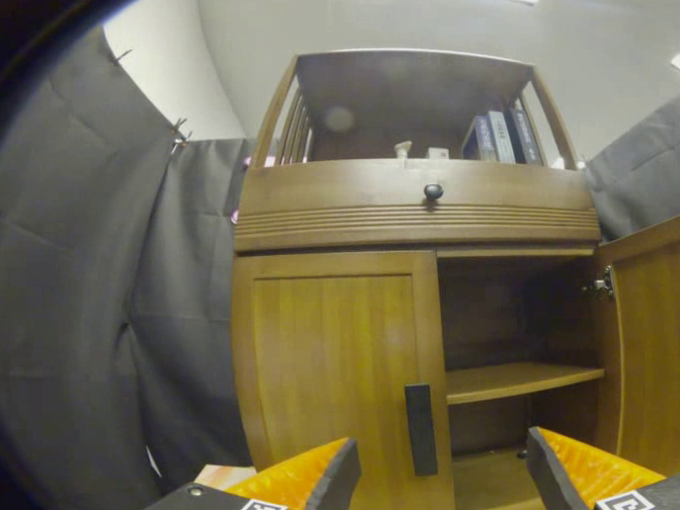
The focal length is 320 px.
Input: From where this photo was taken, how far away is pixel 451,196?
Output: approx. 44.6 cm
Input: Calculate the distance from pixel 559,211 to pixel 451,196.
Output: approx. 18.6 cm
Input: Can you tell how far pixel 559,211 is from the camera?
Output: approx. 41.4 cm
Input: How far are pixel 604,345 and pixel 204,245 from each other?
Output: approx. 117.6 cm
Input: what is distance of pixel 604,345 to the camera
Output: approx. 35.2 cm
